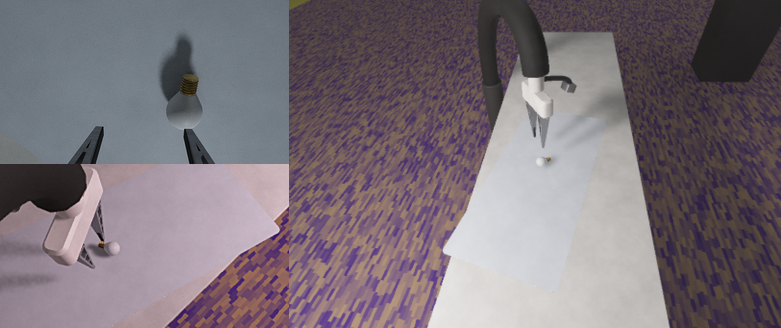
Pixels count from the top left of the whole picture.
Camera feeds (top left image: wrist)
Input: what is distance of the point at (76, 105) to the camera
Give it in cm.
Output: Approximately 23.8 centimeters.
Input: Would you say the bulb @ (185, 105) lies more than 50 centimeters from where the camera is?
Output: No.
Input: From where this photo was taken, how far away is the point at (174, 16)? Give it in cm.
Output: Approximately 20.9 centimeters.
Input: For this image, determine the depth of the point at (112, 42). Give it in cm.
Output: Approximately 21.6 centimeters.
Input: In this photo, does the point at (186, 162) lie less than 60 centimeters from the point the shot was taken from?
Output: Yes.
